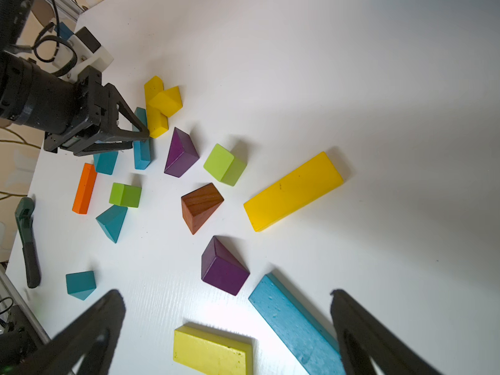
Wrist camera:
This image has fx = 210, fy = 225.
Question for the scene: gripper goes 30 cm ahead in its facing direction — is the brown wedge still beyond it? Reply YES or NO. -> NO.
aligned with the brown wedge within 3 cm? Reply YES or NO. -> NO.
